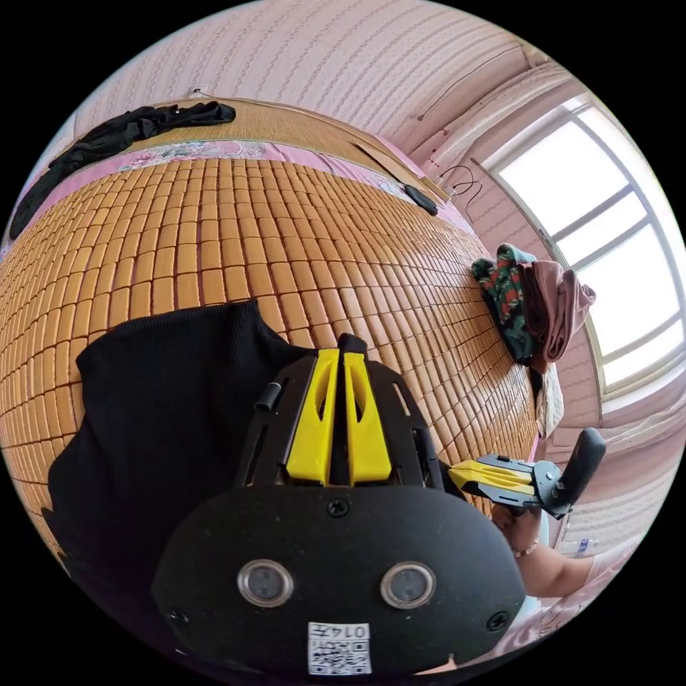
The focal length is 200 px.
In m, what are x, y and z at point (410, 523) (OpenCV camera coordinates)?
(0.017, 0.047, 0.040)

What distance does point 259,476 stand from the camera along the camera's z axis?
5.6cm

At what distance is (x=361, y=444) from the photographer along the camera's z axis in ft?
0.228

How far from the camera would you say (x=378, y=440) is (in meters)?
0.070

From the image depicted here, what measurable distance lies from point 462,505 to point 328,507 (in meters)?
0.040

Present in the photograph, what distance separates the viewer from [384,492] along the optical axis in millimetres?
48

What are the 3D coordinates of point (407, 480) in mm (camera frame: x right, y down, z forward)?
(21, 44, 56)

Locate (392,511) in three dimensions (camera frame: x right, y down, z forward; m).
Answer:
(0.013, 0.045, 0.043)

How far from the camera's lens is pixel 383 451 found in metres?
0.066

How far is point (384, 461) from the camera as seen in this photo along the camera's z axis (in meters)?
0.063

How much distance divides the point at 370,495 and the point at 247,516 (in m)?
0.036

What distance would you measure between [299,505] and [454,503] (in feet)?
0.150

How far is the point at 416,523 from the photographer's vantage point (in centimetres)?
4.0

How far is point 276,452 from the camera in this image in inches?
2.52

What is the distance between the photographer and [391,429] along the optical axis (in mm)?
74
